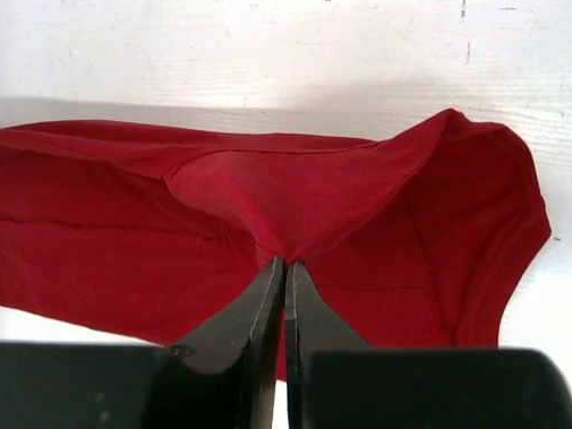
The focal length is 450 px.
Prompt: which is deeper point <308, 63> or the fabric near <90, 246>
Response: the fabric near <90, 246>

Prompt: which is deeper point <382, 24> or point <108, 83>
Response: point <108, 83>

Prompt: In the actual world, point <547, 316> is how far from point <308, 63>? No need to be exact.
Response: My estimate is 282 millimetres.

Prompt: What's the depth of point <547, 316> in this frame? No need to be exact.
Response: About 324 millimetres.

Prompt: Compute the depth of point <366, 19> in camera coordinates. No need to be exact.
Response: Depth: 363 millimetres.

